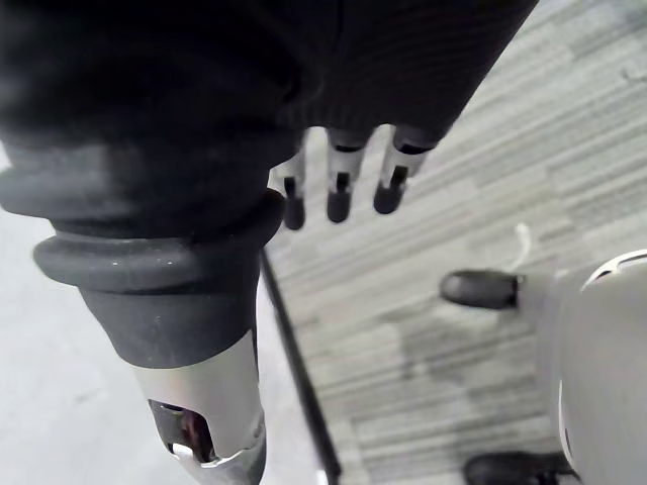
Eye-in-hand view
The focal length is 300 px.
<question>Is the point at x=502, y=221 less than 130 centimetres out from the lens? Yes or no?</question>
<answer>Yes.</answer>
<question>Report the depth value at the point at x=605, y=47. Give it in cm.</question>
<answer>~51.7 centimetres.</answer>
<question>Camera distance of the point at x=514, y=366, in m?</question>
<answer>~0.528 metres.</answer>
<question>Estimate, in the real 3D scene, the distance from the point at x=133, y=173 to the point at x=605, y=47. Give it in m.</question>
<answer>~0.792 metres.</answer>
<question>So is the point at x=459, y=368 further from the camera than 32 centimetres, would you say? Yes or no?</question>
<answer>Yes.</answer>
